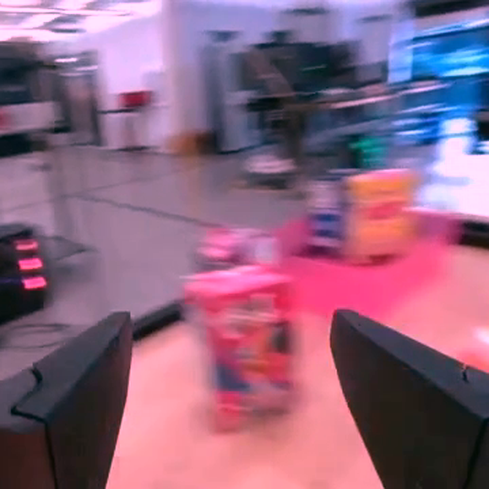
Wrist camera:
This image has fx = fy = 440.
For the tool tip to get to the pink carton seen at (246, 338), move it 3.4 centimeters to the right, 12.4 centimeters down and 19.7 centimeters forward.
